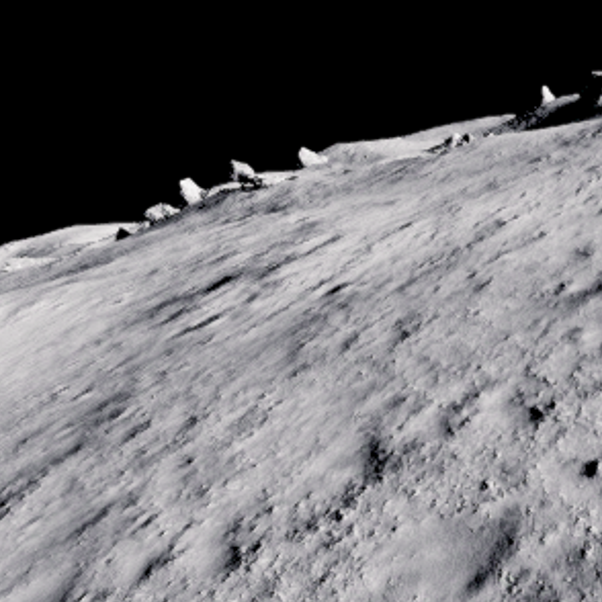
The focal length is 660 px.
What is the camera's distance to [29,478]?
11.2 metres

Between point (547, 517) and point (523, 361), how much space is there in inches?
140

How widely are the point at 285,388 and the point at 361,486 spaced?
148 inches

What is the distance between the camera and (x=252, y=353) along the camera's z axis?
13568 mm

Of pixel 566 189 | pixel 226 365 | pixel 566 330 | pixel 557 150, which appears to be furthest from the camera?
pixel 557 150

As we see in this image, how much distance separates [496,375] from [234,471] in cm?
404

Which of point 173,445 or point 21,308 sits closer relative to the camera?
point 173,445

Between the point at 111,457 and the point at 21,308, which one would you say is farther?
the point at 21,308

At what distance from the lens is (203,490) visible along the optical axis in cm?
898

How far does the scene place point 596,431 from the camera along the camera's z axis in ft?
24.0

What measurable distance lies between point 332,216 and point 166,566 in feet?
72.9

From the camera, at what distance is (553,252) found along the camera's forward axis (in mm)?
13542

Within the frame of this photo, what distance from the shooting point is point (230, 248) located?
25.2 metres

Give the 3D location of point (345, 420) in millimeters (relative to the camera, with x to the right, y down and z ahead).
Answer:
(674, 1809, 9551)

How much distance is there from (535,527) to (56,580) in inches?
230

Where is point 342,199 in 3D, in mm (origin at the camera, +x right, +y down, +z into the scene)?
(2358, -5136, 35483)

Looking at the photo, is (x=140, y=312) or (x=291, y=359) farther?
(x=140, y=312)

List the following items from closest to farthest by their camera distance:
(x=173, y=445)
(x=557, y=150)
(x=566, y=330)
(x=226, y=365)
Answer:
(x=566, y=330), (x=173, y=445), (x=226, y=365), (x=557, y=150)

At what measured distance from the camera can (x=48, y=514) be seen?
9737 mm

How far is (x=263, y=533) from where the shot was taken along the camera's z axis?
7.59 meters

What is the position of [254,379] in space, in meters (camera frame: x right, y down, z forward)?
(-0.82, 1.52, 12.18)

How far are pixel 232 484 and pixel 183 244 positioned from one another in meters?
21.0

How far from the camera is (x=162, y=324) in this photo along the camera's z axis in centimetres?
1743
